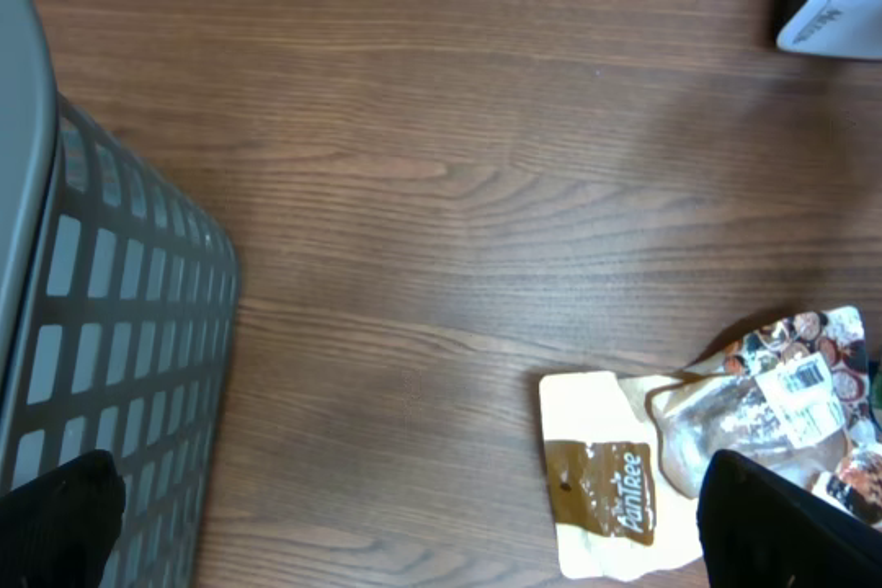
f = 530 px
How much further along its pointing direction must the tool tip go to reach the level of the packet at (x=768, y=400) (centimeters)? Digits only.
20.0
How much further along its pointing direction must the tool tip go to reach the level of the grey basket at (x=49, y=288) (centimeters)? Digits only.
7.9
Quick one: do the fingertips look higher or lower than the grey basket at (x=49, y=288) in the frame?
lower
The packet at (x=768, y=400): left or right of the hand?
right
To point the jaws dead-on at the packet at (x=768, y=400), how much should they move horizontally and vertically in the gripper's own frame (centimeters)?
right 24.4, down 13.4
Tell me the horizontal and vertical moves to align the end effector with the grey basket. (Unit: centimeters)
left 10.5, up 0.1
